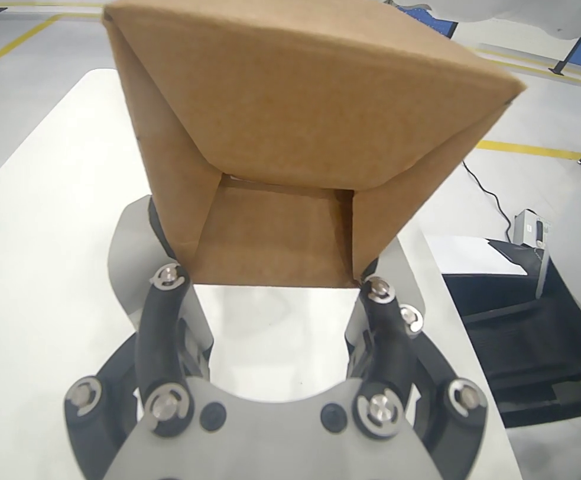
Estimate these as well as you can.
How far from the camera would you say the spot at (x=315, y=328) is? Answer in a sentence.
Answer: The estimated depth of the spot at (x=315, y=328) from the camera is 299mm.
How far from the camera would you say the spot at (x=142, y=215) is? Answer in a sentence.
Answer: The estimated depth of the spot at (x=142, y=215) from the camera is 106mm.
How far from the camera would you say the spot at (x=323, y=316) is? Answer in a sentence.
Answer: The estimated depth of the spot at (x=323, y=316) from the camera is 308mm.
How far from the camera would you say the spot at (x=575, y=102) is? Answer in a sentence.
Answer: The estimated depth of the spot at (x=575, y=102) from the camera is 2453mm.
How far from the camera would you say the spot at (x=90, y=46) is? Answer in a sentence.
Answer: The estimated depth of the spot at (x=90, y=46) from the camera is 1871mm.
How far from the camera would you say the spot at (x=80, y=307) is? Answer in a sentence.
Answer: The estimated depth of the spot at (x=80, y=307) from the camera is 266mm.
